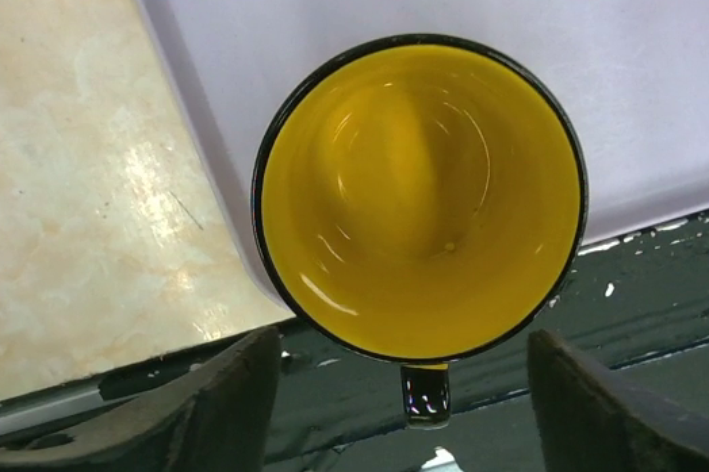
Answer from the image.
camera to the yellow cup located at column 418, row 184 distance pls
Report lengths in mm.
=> 211 mm
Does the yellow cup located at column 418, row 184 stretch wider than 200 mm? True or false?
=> false
